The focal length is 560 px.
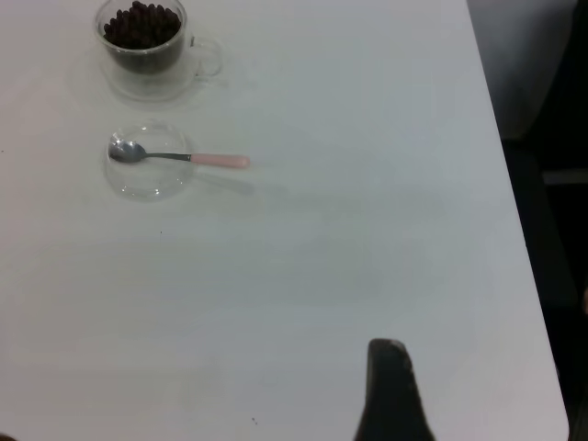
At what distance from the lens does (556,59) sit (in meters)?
0.94

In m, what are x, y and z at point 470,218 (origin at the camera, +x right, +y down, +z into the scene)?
(0.172, -0.007, 0.533)

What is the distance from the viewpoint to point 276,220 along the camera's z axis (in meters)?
0.52

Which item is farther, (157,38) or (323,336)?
(157,38)

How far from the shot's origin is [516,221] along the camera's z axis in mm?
533

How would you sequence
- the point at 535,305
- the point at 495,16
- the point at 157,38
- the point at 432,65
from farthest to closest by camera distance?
the point at 495,16 → the point at 432,65 → the point at 157,38 → the point at 535,305

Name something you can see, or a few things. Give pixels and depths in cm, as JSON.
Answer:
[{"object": "coffee cup", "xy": [147, 46], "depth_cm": 53.9}]

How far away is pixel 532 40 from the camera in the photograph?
916mm

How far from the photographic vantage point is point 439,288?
497mm

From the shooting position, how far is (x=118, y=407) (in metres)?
0.44

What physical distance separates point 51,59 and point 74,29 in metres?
0.05

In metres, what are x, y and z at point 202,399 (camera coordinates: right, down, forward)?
(-0.068, 0.137, 0.443)

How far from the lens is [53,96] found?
585mm

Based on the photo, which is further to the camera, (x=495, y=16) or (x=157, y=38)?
(x=495, y=16)

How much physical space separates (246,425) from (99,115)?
0.34 meters

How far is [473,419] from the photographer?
0.44 m

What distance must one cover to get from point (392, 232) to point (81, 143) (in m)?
0.32

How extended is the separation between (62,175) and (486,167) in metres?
0.41
